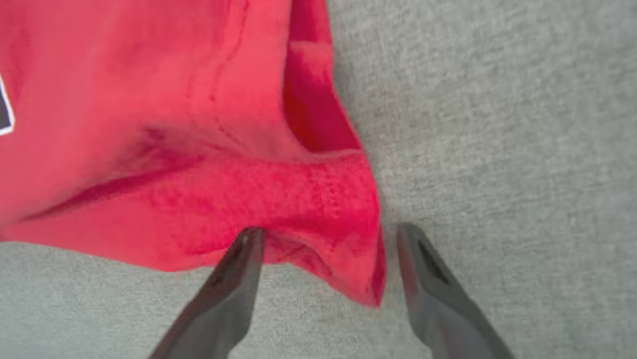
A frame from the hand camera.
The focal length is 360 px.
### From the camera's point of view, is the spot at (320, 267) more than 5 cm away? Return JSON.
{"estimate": true}

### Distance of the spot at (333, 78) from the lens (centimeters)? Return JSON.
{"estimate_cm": 10.0}

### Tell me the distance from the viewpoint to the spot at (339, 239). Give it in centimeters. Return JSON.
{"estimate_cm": 10.6}

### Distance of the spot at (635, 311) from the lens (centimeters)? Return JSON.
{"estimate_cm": 8.9}

